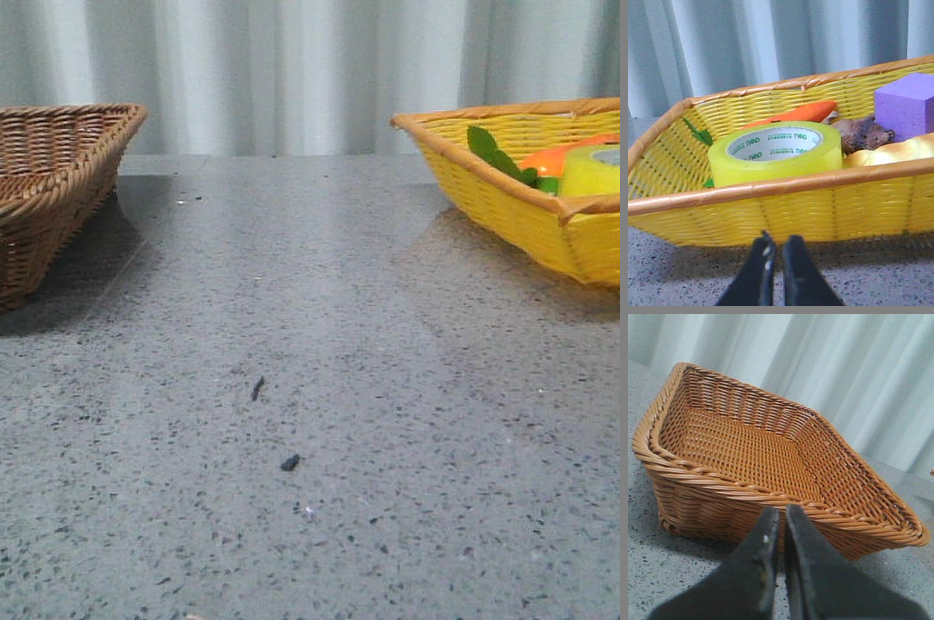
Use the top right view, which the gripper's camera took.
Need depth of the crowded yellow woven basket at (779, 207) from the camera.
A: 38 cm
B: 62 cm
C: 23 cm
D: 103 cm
C
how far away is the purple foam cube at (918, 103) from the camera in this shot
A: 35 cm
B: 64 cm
A
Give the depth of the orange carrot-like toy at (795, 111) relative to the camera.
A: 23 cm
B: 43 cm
B
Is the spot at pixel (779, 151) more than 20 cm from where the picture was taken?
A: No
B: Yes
B
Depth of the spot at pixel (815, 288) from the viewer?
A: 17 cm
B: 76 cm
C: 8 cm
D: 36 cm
C
